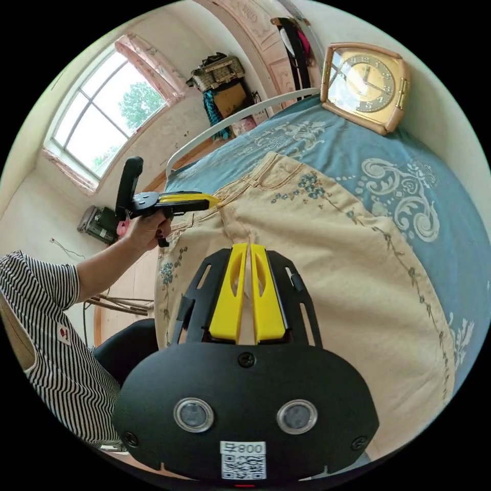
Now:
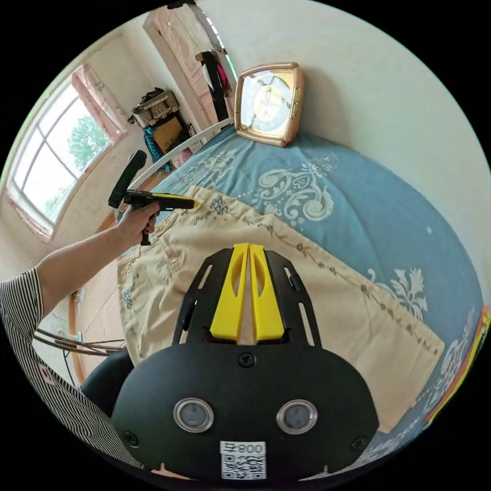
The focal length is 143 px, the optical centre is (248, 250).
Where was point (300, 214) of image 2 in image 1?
[411, 227]
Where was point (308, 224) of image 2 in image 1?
[417, 243]
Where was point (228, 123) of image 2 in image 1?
[311, 93]
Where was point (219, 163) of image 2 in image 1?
[303, 133]
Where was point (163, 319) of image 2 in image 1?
hidden
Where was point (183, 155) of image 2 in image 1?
[245, 123]
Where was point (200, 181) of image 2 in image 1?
[280, 149]
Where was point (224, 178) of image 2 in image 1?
[314, 151]
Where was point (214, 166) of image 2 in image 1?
[298, 135]
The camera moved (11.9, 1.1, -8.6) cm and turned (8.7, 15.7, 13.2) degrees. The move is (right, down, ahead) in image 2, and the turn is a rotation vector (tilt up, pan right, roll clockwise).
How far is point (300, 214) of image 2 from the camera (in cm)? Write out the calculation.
Same point in image 1: (411, 227)
Lens distortion: too large to triangulate
Depth ~ 34.1 cm
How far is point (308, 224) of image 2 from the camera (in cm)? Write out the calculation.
Same point in image 1: (417, 243)
Lens distortion: too large to triangulate
Depth ~ 32.2 cm
